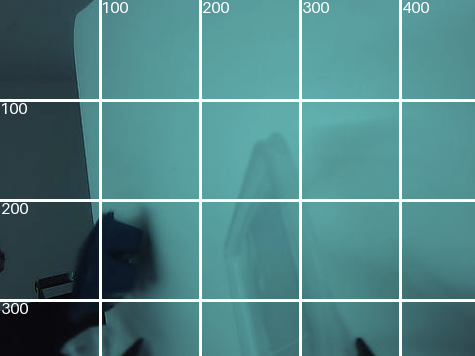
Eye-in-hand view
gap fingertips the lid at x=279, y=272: 0.096 m.
